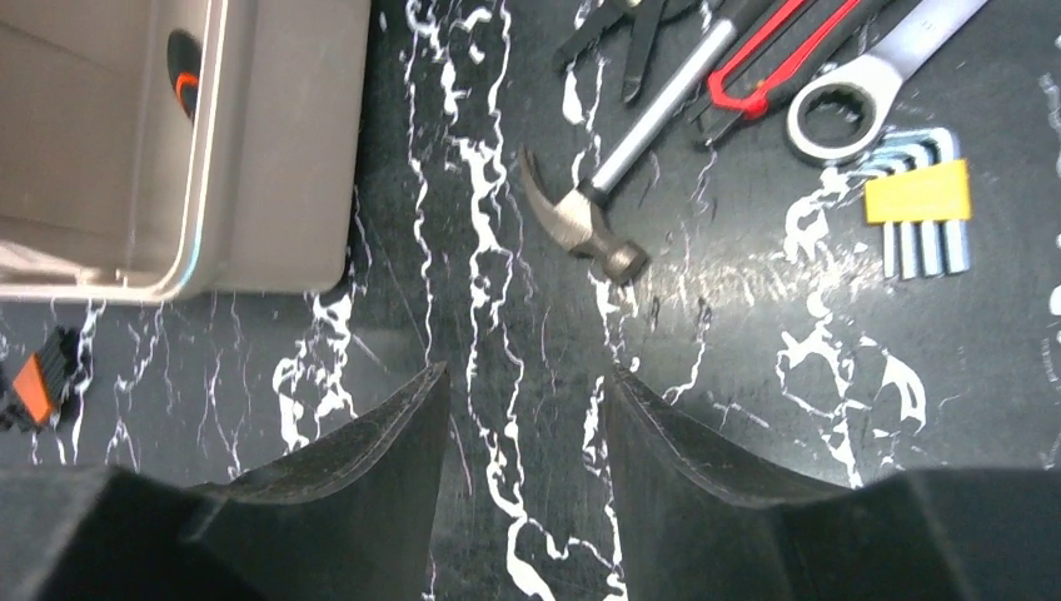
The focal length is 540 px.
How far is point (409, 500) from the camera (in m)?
0.100
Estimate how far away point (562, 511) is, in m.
0.257
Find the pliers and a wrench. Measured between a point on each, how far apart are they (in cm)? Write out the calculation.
Pliers: pixel (775, 61), depth ≈ 22.7 cm
Wrench: pixel (863, 82), depth ≈ 21.5 cm
Difference across the image ≈ 3.3 cm
Depth difference = 22.7 - 21.5 = 1.2 cm
Straight-line distance = √(difference across the image² + depth difference²) = √(3.3² + 1.2²) = 3.5 cm
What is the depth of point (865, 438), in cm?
21.6
